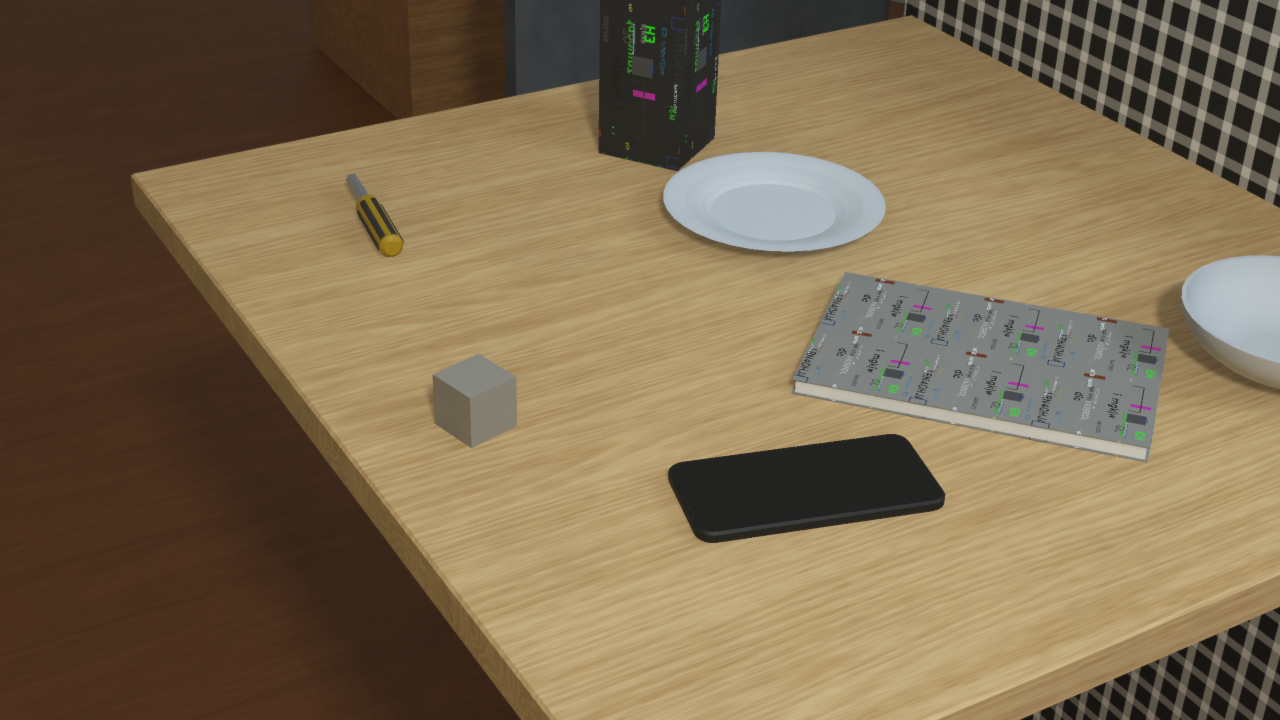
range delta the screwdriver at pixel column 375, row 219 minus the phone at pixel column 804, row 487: 25.6cm.
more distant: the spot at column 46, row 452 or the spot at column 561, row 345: The spot at column 46, row 452.
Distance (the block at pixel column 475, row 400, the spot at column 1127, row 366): 42.5cm.
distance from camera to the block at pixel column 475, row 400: 107.4cm.
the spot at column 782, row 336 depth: 121.1cm.
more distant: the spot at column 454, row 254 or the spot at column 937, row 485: The spot at column 454, row 254.
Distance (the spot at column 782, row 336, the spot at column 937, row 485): 19.8cm.
